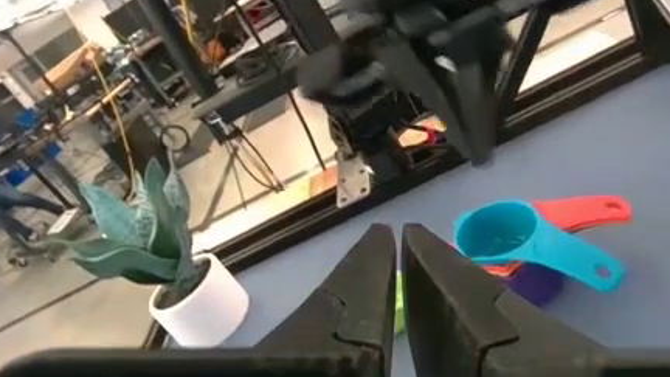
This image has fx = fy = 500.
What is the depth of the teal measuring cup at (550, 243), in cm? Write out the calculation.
Physical span ≈ 13.0 cm
Endpoints: (458, 223), (614, 258)
Span in the image = √((614 - 458)² + (258 - 223)²) = 160 px
Distance from the camera = focal length · physical span / span in the image = 500 · 13.0 / 160 = 40.6 cm
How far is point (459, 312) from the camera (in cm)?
6.6
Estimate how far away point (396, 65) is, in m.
0.30
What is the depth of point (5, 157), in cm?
380.4
